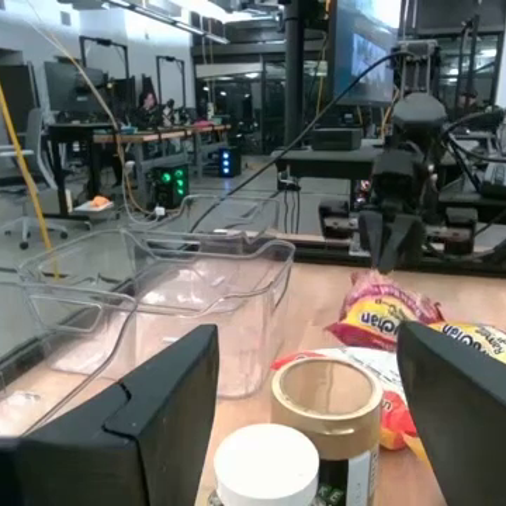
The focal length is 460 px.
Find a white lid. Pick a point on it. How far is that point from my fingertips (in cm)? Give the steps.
Where the fingertips would meet: at (304, 337), depth ~ 11.0 cm
White lid: at (266, 456), depth ~ 19.2 cm
Forward = object depth - fingertip depth = 19.2 - 11.0 = 8.2 cm
Right of the fingertips ~ -0.8 cm
Down from the fingertips ~ 6.5 cm
Straight-line distance = sqrt(forward**2 + right**2 + down**2) = sqrt(8.2**2 + (-0.8)**2 + 6.5**2) = 10.5 cm
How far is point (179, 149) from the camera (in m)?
5.100
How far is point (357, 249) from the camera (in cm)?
76.3
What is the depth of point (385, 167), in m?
0.511
